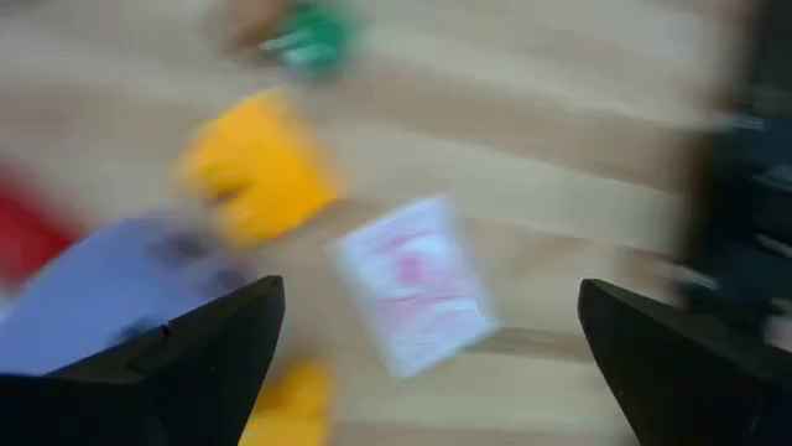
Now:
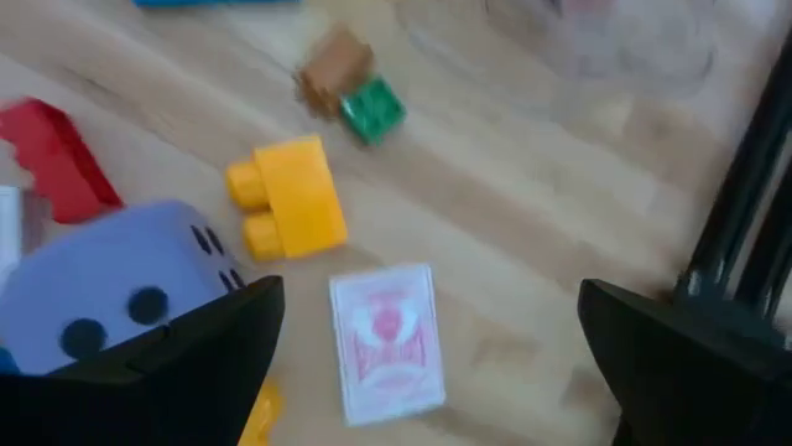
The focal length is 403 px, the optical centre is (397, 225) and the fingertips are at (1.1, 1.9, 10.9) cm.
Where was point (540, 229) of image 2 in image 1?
[546, 114]
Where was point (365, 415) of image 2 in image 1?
[416, 363]
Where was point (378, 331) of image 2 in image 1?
[401, 277]
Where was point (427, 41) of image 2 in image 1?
out of view
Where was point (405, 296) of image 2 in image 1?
[420, 235]
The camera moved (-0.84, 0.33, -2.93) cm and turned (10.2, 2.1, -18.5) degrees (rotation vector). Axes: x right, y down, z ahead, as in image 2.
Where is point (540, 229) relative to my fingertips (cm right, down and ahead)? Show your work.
Match in image 1: (546, 114)
Lens distortion: small
Corrected for the turn = (546, 114) rotated by (-10.2, -2.1, 18.5) degrees = (542, 236)
Shift in y = 236 - 229 = 7 px, too small to triangulate
Estimated depth: about 29.7 cm
Right of the camera = (x - centre x) * depth / focal length = (540 - 397) * 29.7 / 403 = 10.5 cm
Down from the camera = (y - centre y) * depth / focal length = (229 - 225) * 29.7 / 403 = 0.3 cm
From the fingertips = (right, down, depth) - fingertips = (10.5, 0.3, 29.7) - (1.1, 1.9, 10.9) = (9.4, -1.6, 18.8) cm
Would closing now pinch that exact spot? no
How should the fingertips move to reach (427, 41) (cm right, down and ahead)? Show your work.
Match in image 1: out of view, so can't triangulate
Estimated depth: about 27.7 cm
Right of the camera = (x - centre x) * depth / focal length = (427 - 397) * 27.7 / 403 = 2.1 cm
Down from the camera = (y - centre y) * depth / focal length = (41 - 225) * 27.7 / 403 = -12.6 cm
From the fingertips = (right, down, depth) - fingertips = (2.1, -12.6, 27.7) - (1.1, 1.9, 10.9) = (1.0, -14.5, 16.8) cm
Would closing now pinch that exact spot? no
